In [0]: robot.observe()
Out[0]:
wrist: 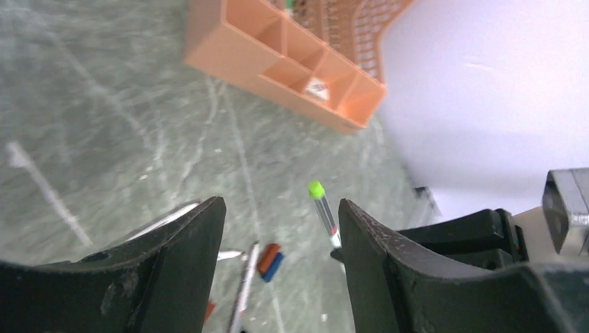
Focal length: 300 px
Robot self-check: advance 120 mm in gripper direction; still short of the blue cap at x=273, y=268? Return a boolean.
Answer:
False
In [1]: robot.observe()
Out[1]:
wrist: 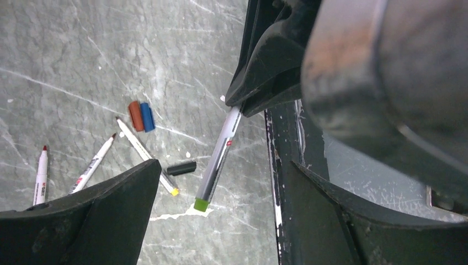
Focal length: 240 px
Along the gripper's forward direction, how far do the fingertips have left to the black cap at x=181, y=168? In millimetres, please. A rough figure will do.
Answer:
Approximately 95 mm.
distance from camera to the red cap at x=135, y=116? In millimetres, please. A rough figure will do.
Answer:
I'd say 325 mm.
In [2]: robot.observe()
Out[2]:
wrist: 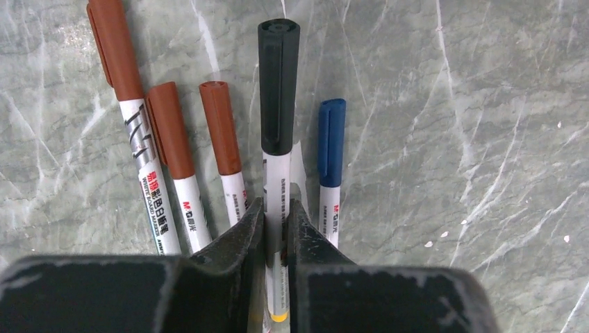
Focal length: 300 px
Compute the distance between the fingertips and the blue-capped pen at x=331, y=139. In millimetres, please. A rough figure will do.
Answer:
Looks like 40 mm.
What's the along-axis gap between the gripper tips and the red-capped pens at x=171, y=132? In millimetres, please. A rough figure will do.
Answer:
13 mm along the approach axis.
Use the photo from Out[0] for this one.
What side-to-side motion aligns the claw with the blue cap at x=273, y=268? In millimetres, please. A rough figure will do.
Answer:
Something like 19 mm to the left.
